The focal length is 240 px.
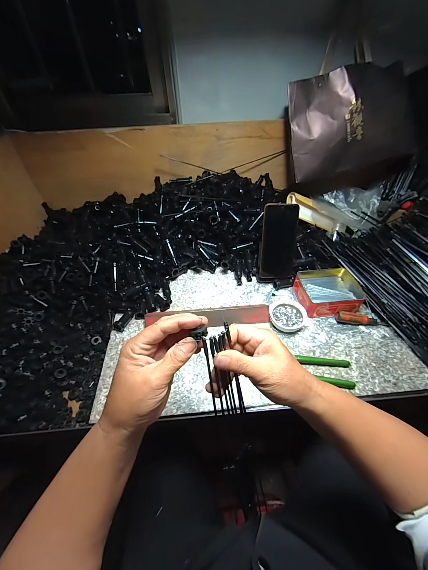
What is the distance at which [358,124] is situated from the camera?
55.4 centimetres

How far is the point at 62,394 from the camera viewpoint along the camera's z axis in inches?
16.91

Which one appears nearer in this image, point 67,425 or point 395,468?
point 395,468

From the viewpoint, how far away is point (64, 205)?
73.0 cm

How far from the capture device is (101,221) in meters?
0.660

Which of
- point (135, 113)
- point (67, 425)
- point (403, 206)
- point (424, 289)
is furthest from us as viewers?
point (135, 113)

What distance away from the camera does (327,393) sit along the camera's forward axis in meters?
0.260

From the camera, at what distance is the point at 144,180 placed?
70.5 cm

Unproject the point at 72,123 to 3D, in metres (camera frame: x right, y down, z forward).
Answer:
(-0.482, -0.552, 0.801)

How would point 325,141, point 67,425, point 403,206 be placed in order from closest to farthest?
point 67,425 < point 325,141 < point 403,206

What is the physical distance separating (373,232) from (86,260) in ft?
2.266

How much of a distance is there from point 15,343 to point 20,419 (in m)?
0.132

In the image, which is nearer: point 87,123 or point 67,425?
point 67,425

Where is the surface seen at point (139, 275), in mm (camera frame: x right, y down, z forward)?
(-176, -22, 553)

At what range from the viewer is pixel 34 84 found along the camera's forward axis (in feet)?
2.369

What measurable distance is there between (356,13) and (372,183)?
15.78 inches

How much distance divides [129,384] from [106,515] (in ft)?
0.480

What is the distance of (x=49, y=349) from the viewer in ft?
1.475

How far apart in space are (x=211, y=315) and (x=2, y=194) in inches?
23.53

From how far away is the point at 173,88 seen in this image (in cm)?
64.3

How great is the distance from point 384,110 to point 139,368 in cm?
75.9

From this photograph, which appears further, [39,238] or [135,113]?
[135,113]

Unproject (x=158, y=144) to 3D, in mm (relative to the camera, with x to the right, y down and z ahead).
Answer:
(-150, -383, 641)
